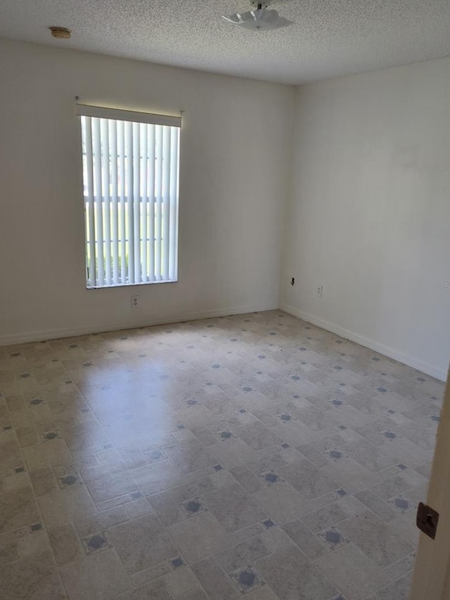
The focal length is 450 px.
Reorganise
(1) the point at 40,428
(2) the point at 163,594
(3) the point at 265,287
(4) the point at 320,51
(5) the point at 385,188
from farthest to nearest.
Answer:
(3) the point at 265,287 → (5) the point at 385,188 → (4) the point at 320,51 → (1) the point at 40,428 → (2) the point at 163,594

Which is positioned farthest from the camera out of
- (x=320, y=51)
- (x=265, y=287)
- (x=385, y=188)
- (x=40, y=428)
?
(x=265, y=287)

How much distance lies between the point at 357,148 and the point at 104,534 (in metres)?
3.80

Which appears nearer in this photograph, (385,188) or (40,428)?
(40,428)

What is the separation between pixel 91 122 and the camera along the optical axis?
12.8 feet

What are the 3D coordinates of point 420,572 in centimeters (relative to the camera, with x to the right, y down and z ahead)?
(37, 51, 86)

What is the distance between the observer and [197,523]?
210 cm

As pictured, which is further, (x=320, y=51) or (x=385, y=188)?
(x=385, y=188)

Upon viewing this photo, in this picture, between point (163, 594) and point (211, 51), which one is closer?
point (163, 594)

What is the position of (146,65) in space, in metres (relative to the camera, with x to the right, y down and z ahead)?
(-0.71, -2.13, 4.05)

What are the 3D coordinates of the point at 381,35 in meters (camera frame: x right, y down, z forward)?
(1.05, -1.77, 2.96)

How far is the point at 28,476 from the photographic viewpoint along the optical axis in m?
2.36

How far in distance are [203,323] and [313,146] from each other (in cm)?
223

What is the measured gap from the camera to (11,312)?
13.1ft

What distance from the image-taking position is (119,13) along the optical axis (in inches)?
107

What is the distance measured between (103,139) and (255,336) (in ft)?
7.71

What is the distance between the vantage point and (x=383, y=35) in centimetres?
296

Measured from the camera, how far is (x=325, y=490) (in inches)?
92.8

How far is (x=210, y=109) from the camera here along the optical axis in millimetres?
4477

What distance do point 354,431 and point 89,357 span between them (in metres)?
2.25

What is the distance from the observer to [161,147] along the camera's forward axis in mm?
4291

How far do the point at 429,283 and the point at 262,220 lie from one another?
2.03 meters

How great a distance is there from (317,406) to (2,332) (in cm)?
278
